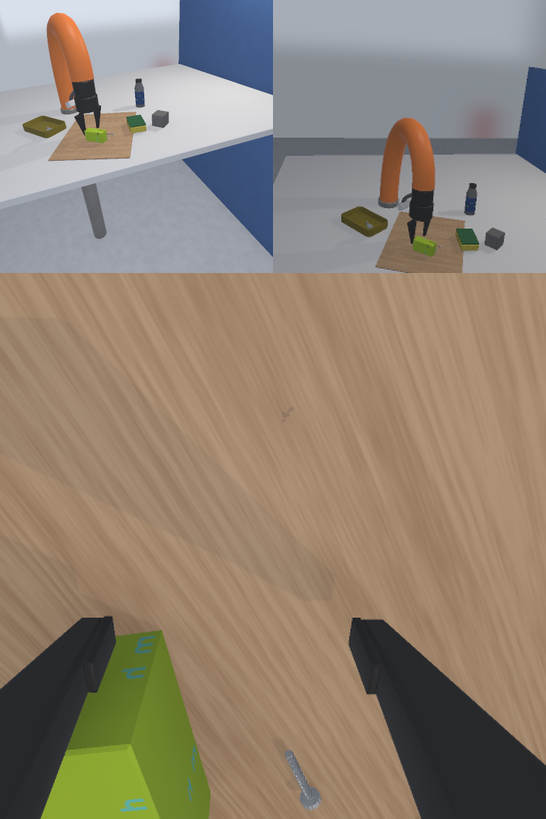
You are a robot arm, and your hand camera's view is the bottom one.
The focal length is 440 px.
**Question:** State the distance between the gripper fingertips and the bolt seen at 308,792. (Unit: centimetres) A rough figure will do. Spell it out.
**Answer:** Eight centimetres.

